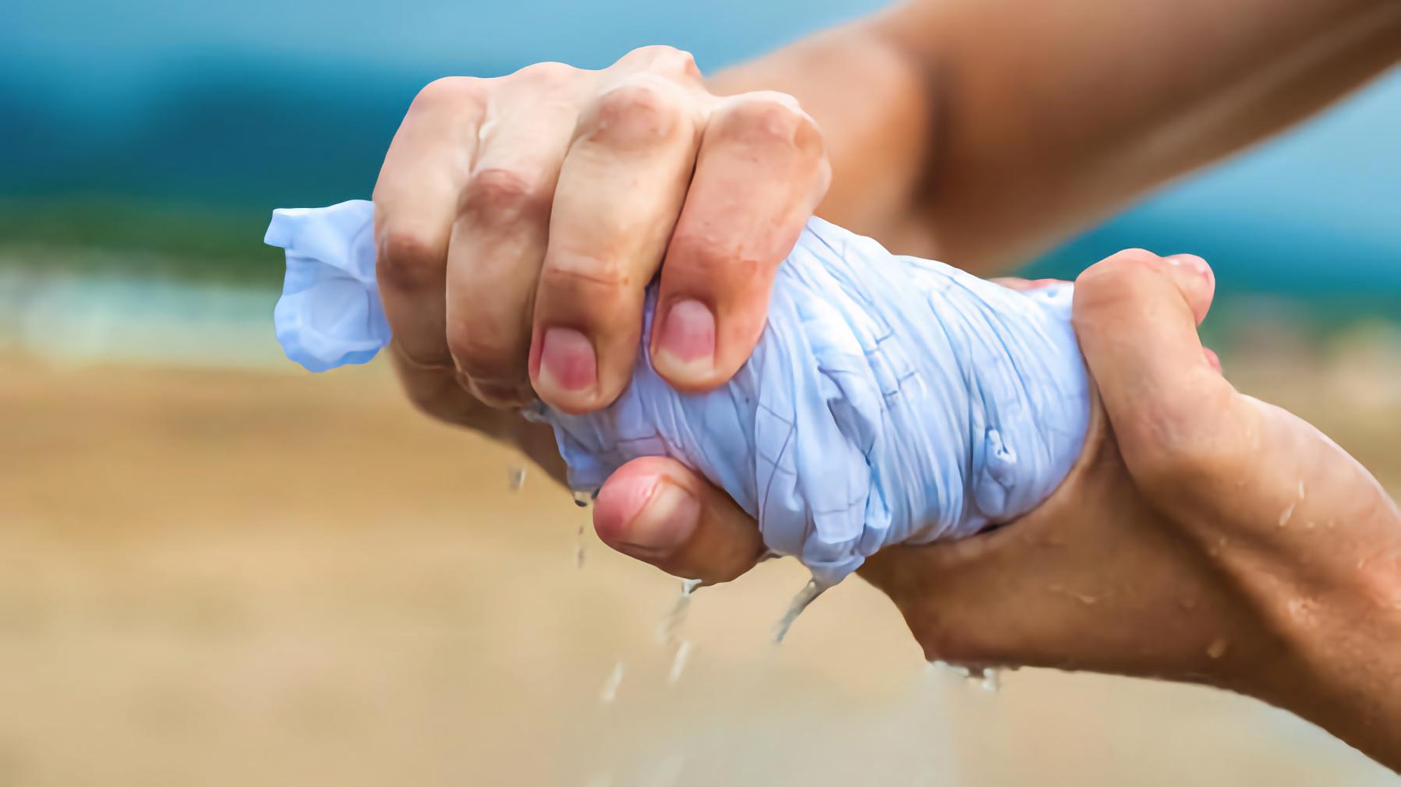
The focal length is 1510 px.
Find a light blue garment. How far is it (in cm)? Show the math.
Position in the image: (810, 398)
Endpoints: (277, 308), (1084, 432)
Size in pixels = sqrt((1084 - 277)^2 + (432 - 308)^2) = 816 px
Actual size ≈ 16.0 cm
Distance from the camera = focal length * actual size / size in pixels = 1510 * 16.0 / 816 = 29.6 cm
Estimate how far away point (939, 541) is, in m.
0.321
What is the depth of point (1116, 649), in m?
0.324
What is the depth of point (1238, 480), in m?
0.295
